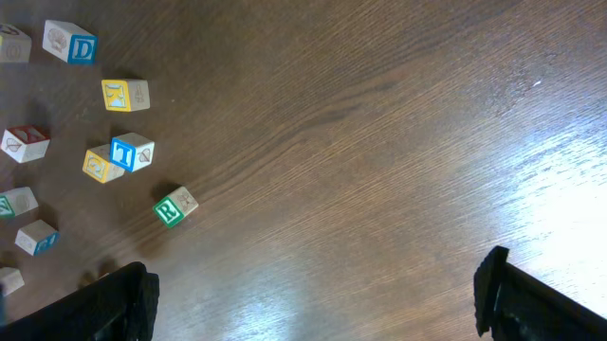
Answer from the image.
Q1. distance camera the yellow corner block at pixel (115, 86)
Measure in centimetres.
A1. 30.5 cm

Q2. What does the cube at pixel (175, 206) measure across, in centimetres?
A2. 4.2 cm

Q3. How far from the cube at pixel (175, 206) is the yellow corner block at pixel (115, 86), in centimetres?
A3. 13.7 cm

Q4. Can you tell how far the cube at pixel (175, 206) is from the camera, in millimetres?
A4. 337 mm

